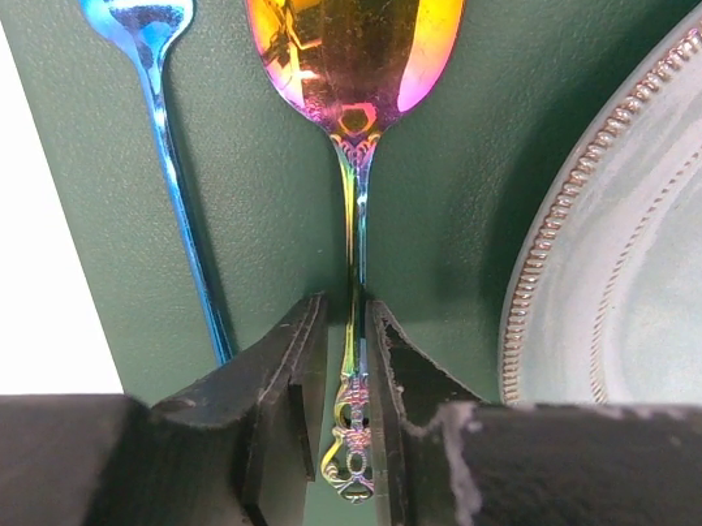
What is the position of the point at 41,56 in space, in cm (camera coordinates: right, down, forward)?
(-6.9, -4.6, 11.3)

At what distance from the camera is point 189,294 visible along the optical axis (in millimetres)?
148

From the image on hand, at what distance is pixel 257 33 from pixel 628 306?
118 mm

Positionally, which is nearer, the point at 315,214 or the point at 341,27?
the point at 341,27

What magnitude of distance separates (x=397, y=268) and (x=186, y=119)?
67 mm

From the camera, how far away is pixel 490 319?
0.498 ft

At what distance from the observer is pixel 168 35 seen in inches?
4.26

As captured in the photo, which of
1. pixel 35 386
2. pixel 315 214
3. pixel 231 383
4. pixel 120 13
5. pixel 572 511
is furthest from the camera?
pixel 35 386

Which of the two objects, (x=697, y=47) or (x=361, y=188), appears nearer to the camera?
(x=697, y=47)

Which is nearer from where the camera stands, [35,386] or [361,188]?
[361,188]

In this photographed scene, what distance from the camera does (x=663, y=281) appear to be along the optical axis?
13.6 centimetres

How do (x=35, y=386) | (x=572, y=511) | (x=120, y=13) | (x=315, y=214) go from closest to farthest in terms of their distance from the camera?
(x=572, y=511) < (x=120, y=13) < (x=315, y=214) < (x=35, y=386)

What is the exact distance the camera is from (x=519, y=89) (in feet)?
0.380

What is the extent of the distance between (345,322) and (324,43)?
0.079 metres

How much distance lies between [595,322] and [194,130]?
116 millimetres

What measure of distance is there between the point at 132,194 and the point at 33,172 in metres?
0.025

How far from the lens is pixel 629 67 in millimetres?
113

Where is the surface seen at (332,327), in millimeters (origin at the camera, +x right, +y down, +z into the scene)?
(-5, 19, 153)

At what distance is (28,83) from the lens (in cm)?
11.6

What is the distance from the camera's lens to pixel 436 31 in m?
0.103

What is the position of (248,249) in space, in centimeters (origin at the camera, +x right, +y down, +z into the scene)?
(-2.8, -0.4, 13.9)

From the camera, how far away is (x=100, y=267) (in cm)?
14.3

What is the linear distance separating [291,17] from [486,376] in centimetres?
12.1
